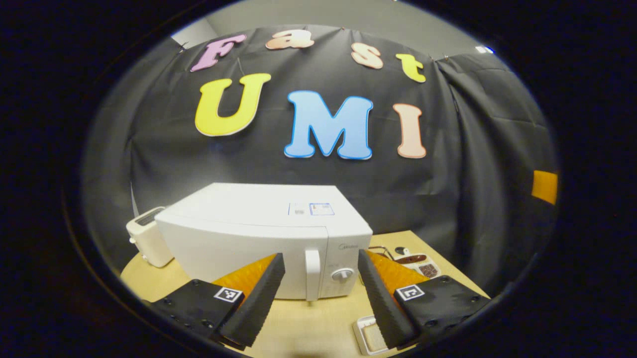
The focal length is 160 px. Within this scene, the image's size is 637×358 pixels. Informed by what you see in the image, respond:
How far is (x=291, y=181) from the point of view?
24.40 inches

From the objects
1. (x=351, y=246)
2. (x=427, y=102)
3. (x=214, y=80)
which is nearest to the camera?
(x=351, y=246)

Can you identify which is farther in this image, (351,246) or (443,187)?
(443,187)

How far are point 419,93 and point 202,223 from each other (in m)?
1.023

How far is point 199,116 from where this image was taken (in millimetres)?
484

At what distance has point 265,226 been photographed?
0.789 feet

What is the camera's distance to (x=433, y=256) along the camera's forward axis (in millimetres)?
432

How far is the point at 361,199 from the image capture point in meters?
0.661

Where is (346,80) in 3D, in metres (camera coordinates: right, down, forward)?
(0.116, -0.500, 0.549)

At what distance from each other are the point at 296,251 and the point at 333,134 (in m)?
0.513

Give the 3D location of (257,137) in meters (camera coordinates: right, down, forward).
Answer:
(-0.238, -0.194, 0.560)

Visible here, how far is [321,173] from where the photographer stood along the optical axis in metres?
0.626

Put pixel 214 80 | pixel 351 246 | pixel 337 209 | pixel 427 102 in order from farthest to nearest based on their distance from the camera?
pixel 427 102 → pixel 214 80 → pixel 337 209 → pixel 351 246

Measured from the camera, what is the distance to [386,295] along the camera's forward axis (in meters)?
0.068

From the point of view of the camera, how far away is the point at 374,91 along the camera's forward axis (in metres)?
0.574

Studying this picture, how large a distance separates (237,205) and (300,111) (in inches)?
18.31

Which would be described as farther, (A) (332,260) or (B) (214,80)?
(B) (214,80)

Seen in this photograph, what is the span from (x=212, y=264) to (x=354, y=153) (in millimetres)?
629

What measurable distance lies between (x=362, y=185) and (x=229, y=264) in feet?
1.886

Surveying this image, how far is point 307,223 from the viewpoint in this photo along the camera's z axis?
0.259 meters

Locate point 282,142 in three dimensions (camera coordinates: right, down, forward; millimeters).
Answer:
(-139, -171, 583)

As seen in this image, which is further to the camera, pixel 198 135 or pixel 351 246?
pixel 198 135

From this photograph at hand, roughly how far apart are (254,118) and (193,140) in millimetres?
291
